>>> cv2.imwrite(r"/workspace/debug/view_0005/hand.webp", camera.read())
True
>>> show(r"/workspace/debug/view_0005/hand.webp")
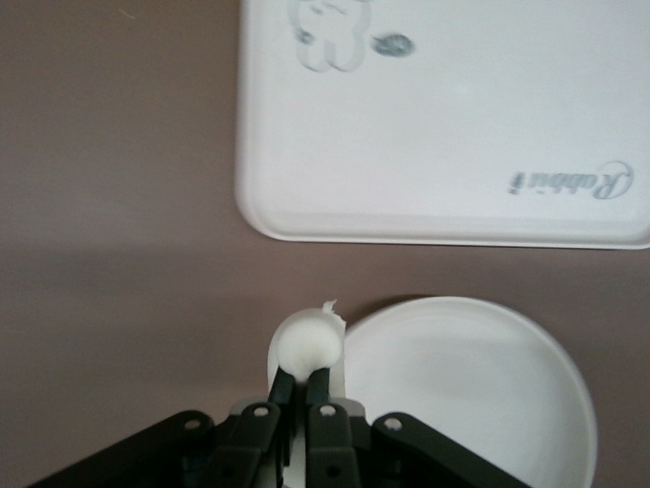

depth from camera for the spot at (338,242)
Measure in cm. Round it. 28 cm.
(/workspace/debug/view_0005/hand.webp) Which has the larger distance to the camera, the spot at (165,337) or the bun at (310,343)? The spot at (165,337).
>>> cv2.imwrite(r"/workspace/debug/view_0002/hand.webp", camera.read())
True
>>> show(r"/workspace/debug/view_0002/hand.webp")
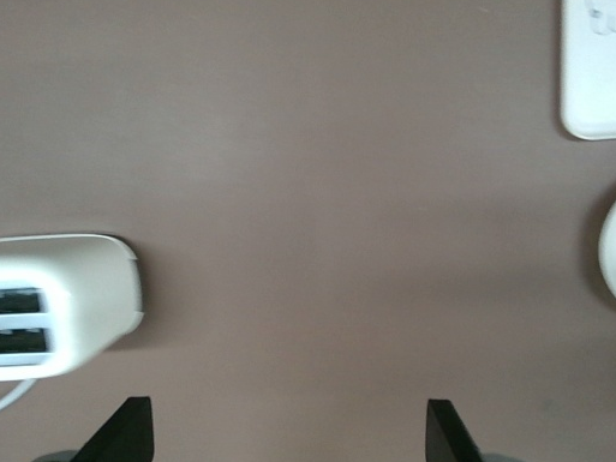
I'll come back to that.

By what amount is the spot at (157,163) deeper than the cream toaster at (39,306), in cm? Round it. 11 cm.
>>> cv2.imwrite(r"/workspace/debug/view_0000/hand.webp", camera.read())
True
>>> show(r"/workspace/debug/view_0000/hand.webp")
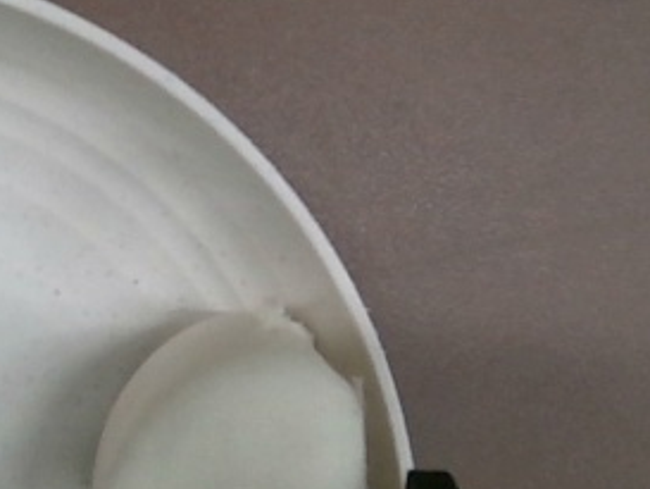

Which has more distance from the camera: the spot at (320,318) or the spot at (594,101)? The spot at (594,101).
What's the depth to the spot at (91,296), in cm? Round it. 16 cm.
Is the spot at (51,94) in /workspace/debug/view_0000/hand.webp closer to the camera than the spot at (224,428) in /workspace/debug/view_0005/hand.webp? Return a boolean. False
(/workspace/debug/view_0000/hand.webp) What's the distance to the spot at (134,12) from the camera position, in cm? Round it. 17 cm.
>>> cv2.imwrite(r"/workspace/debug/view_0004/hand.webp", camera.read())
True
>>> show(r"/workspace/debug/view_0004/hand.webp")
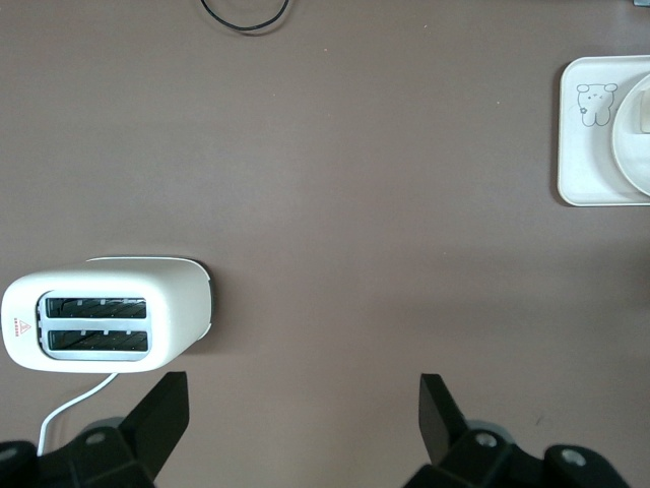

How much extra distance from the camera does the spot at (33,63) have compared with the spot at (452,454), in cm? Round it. 52 cm.
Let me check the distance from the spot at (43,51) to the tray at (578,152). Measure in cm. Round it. 85 cm.
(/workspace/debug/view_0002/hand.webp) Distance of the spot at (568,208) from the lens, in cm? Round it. 58 cm.
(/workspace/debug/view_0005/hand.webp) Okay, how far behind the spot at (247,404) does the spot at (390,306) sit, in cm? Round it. 14 cm.
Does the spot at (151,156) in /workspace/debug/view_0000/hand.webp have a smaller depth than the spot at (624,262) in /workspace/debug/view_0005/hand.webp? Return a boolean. True
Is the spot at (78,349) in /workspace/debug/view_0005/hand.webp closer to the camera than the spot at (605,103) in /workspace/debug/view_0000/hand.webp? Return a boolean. False
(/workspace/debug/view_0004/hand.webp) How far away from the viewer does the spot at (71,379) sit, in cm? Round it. 66 cm.
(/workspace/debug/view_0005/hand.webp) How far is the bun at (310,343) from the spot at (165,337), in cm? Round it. 18 cm.
